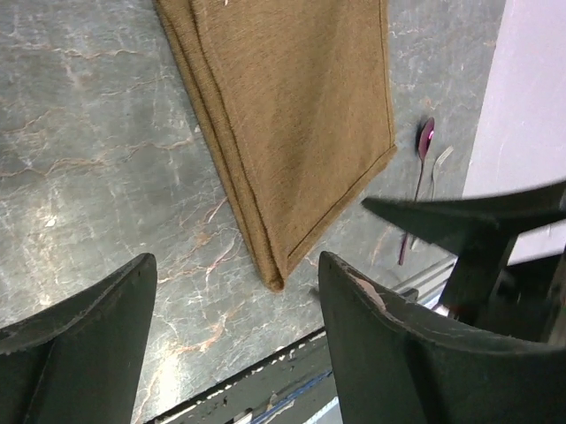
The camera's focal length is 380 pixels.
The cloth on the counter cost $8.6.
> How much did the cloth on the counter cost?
$8.6
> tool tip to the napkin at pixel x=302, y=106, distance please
20.6 cm.
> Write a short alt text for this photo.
A gripper reaches over a gray speckled counter with a cloth and two spoons on it.
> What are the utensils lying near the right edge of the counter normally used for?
Eating or stirring food
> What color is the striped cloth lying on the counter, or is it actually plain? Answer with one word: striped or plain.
Plain
